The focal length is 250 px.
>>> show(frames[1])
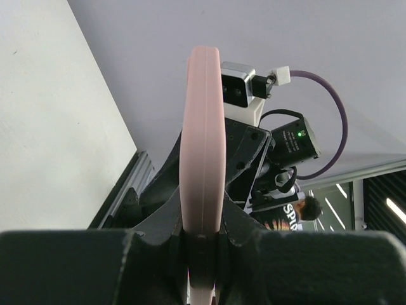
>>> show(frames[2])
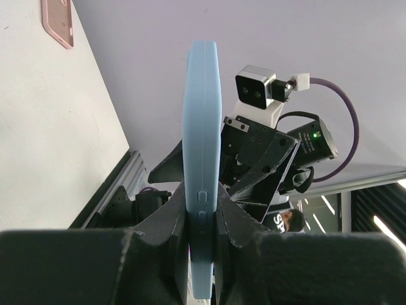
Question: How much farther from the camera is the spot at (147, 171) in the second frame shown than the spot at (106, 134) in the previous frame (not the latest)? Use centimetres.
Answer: 23.0

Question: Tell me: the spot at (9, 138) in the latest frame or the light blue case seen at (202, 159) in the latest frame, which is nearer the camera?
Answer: light blue case seen at (202, 159) in the latest frame

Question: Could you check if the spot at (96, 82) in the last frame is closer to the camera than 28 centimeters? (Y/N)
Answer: N

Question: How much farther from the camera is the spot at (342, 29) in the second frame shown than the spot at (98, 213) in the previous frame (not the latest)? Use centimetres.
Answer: 11.7

